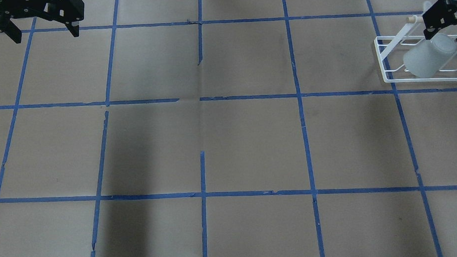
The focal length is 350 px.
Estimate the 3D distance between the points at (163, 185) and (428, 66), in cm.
64.3
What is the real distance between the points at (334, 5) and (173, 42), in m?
0.468
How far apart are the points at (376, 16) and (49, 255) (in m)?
1.011
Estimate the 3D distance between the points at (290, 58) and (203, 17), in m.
0.270
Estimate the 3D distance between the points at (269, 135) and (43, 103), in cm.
58.4
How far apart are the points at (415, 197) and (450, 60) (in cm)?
37.7
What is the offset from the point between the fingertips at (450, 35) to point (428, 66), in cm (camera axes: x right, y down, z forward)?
1.3, 5.1, 8.0
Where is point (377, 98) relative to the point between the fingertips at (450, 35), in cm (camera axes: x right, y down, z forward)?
-4.4, 11.9, 18.4
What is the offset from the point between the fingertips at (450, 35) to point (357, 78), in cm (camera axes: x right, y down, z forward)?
-8.4, 6.9, 20.6
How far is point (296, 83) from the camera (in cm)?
89.0
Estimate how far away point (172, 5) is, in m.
1.011
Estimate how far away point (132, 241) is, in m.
0.749
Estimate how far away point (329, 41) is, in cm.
93.9
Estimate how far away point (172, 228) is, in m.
0.758
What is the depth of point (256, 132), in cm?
83.7
